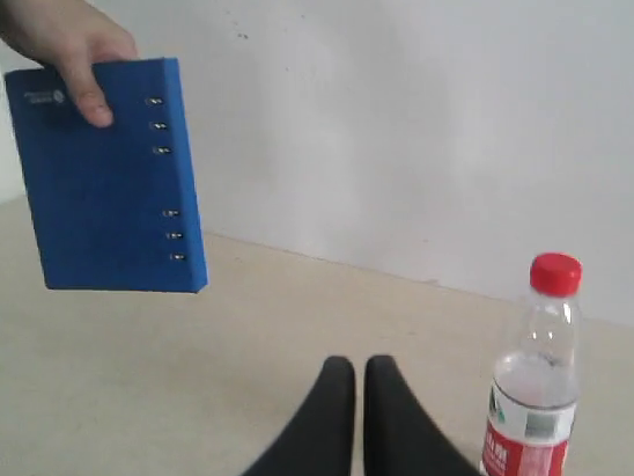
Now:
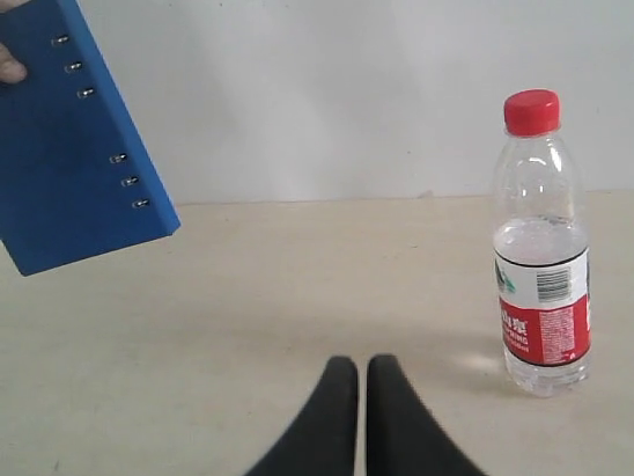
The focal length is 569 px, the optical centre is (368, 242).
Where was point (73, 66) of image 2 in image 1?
[158, 125]
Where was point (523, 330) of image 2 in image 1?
[503, 457]
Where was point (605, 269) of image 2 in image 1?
[586, 403]
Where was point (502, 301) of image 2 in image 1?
[490, 425]
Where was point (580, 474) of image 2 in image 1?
out of view
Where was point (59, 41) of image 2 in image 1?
[153, 101]
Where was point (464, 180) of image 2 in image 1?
[471, 278]
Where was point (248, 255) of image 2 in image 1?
[252, 301]
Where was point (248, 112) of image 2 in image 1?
[284, 167]
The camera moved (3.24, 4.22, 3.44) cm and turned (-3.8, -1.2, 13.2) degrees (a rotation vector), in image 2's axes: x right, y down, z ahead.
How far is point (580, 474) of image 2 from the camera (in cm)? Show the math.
Match in image 1: out of view, so can't triangulate
Depth: about 37.3 cm
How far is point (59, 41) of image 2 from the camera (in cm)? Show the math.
Match in image 1: (153, 101)
Lens distortion: small
With the camera's turn undone = (153, 101) rotated by (3.8, 1.2, -13.2) degrees = (132, 114)
Shift in x = 132 - 59 = 73 px
Pixels from centre = 132 - 368 = -236 px
Depth = (focal length * move right - pixels from centre * move ahead) / shift = (569 * 3.24 - (-236) * 3.44) / 73 = (1843.56 - (-811.84)) / 73 = 2655.4 / 73 = 36.4 cm
